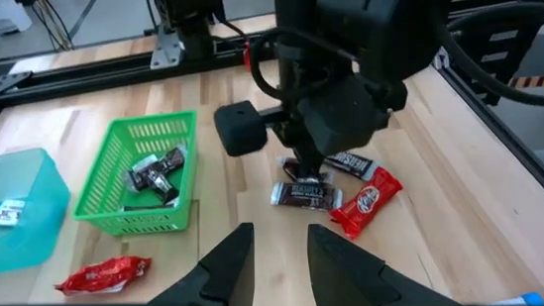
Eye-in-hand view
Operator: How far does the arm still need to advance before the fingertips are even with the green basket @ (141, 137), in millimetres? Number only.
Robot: 316
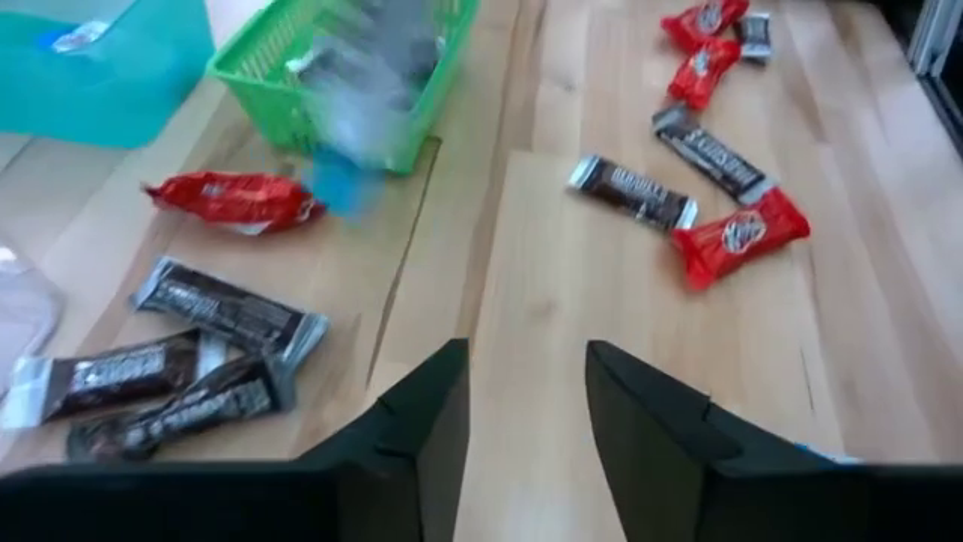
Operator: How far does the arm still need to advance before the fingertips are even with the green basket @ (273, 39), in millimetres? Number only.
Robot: 215
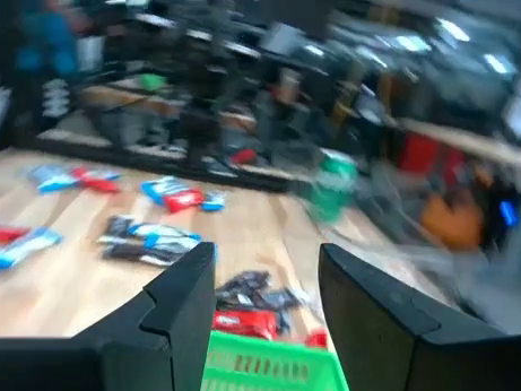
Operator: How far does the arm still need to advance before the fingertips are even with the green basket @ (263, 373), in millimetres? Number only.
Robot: 109
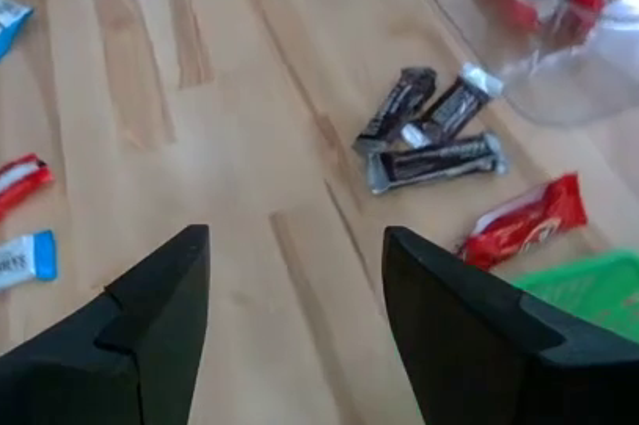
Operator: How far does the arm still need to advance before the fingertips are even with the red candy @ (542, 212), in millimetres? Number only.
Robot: 170
